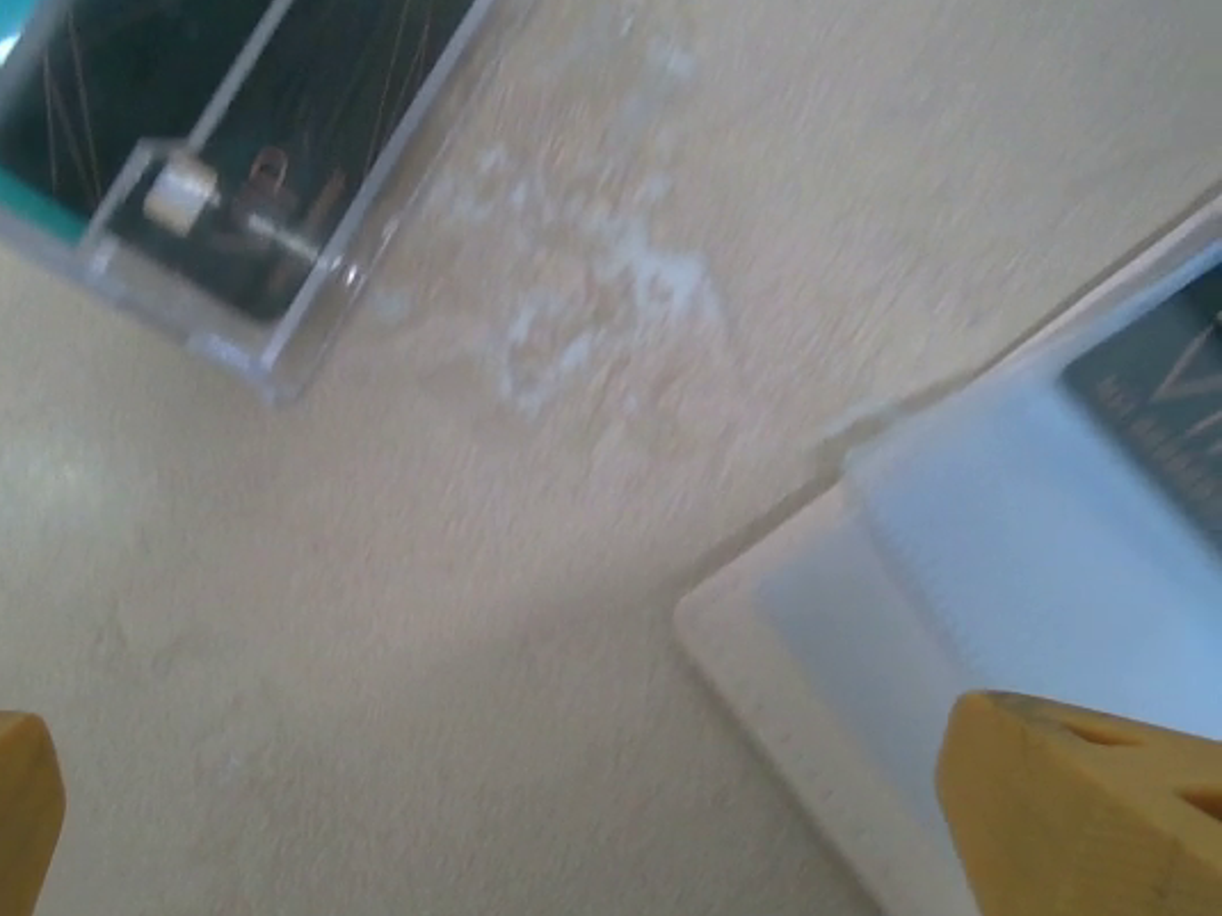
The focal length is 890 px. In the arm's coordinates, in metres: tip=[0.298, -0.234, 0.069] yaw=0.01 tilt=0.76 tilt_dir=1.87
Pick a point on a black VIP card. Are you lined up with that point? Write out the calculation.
Black VIP card: at (1147, 384)
Where the gripper would land if it went straight down: (576, 712)
Gap right in the image: about 0.086 m
Gap up in the image: about 0.048 m
Image right, in the arm's axes = (cos(yaw), sin(yaw)) = (cos(0.01), sin(0.01)) = (1.000, 0.010)
Image up, in the arm's axes = (-sin(yaw), cos(yaw)) = (-0.010, 1.000)
Move = gap right * image right + gap up * image up = 0.086 * (1.000, 0.010) + 0.048 * (-0.010, 1.000) = (0.086, 0.049) m
Goal = tip + move = (0.298, -0.234) + (0.086, 0.049) = (0.384, -0.185) m
Distance to move = sqrt(0.086^2 + 0.049^2) = 0.099 m
Lined up (within 0.02 m)? 0.099 >= 0.02, so no
